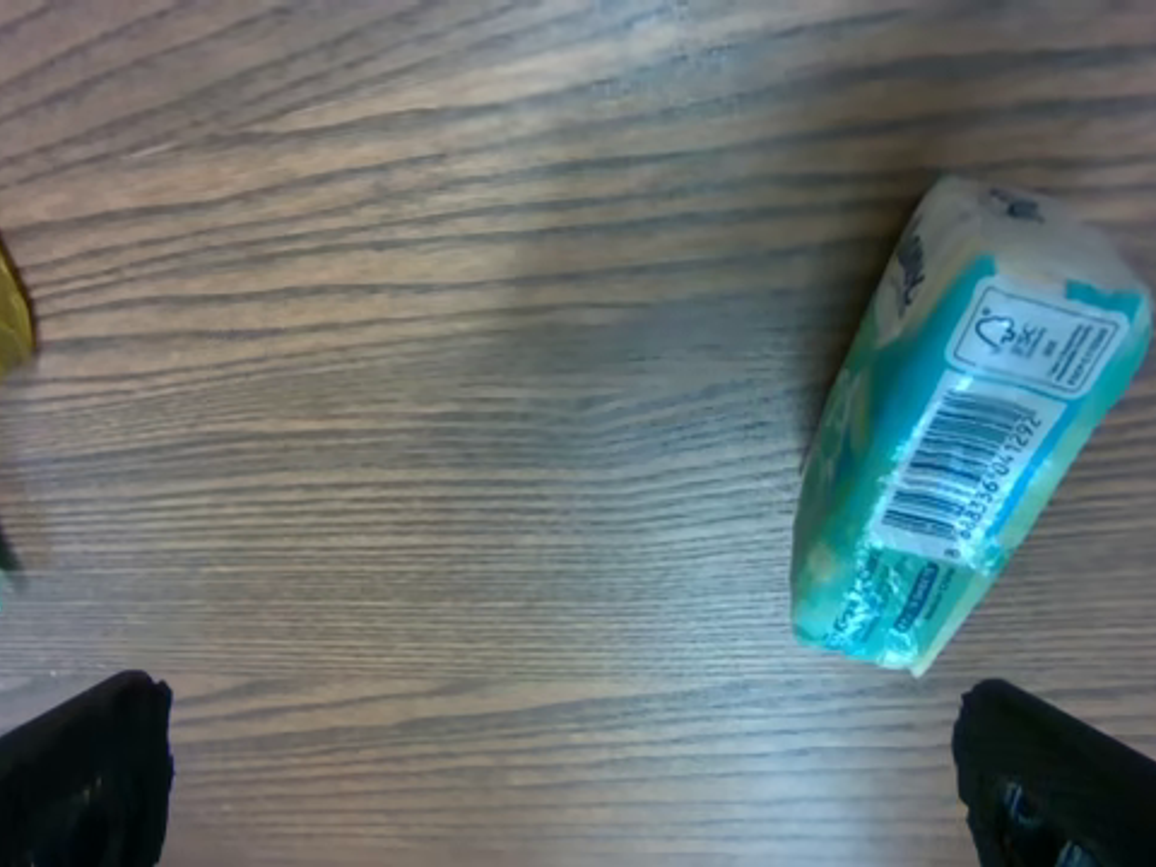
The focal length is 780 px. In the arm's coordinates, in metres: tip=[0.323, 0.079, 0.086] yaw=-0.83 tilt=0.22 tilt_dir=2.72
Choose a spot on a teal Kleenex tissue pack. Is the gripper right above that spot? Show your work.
Teal Kleenex tissue pack: pixel (1000, 348)
Spot straight below the gripper: (670, 383)
Error right in the picture ≈ 0.047 m
Error up in the picture ≈ 0.037 m
Picture right, in the arm's axes = (cos(yaw), sin(yaw)) = (cos(-0.83), sin(-0.83)) = (0.675, -0.738)
Picture up, in the arm's axes = (-sin(yaw), cos(yaw)) = (0.738, 0.675)
Move = error right × picture right + error up × picture up = 0.047 × (0.675, -0.738) + 0.037 × (0.738, 0.675) = (0.059, -0.010) m
New position = tip + move = (0.323, 0.079) + (0.059, -0.010) = (0.382, 0.069) m
Distance to move = √(0.059² + (-0.010)²) = 0.060 m
Lined up (within 0.02 m)? 0.060 ≥ 0.02, so no
